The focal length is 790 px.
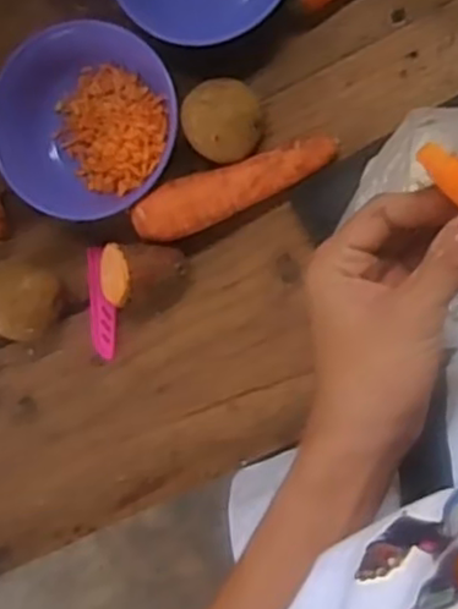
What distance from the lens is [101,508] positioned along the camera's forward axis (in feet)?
2.182

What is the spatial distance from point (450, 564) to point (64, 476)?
1.477 ft

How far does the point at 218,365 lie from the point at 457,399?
0.782 feet

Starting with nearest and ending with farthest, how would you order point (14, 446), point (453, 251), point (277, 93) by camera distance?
1. point (453, 251)
2. point (277, 93)
3. point (14, 446)

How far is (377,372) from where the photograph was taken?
0.331 m

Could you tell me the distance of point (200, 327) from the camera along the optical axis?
63.8 cm

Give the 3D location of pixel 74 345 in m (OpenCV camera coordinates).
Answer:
(-0.125, 0.033, 0.662)

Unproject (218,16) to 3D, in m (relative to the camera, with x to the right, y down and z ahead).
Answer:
(-0.008, -0.238, 0.645)

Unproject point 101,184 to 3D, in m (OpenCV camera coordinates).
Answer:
(-0.103, -0.098, 0.650)

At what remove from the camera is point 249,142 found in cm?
59.3

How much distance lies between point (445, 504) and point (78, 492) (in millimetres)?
420

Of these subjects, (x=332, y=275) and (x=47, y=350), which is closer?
(x=332, y=275)

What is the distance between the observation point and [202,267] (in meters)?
0.625

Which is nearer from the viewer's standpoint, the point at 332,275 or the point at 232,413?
the point at 332,275

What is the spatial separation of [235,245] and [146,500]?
0.224 m

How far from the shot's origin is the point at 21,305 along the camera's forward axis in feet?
2.057

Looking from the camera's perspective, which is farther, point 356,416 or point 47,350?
point 47,350

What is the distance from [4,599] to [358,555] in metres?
1.562

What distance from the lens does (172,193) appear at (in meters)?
0.600

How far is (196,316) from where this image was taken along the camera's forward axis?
0.638 meters

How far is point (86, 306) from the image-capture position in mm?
656

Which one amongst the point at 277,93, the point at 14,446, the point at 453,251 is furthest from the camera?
the point at 14,446
